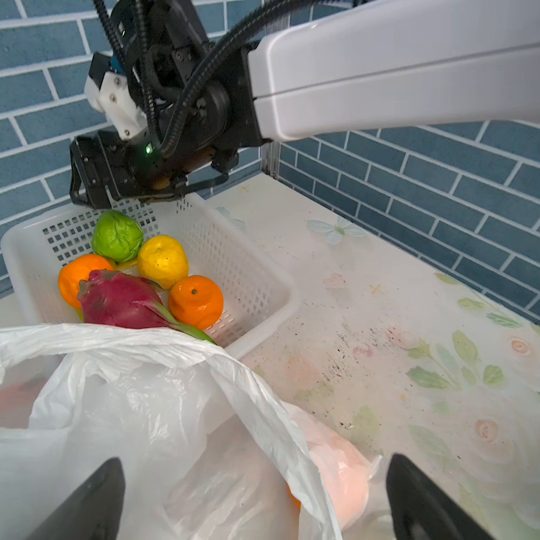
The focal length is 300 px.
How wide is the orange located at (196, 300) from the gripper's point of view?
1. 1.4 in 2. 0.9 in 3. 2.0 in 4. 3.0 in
4.
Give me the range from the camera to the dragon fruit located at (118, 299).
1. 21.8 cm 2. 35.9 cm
2.
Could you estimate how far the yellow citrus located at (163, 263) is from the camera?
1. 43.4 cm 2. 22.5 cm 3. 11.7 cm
1.
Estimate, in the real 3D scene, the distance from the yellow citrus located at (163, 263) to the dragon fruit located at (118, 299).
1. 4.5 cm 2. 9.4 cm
2.
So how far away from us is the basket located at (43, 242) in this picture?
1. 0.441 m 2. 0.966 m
1.
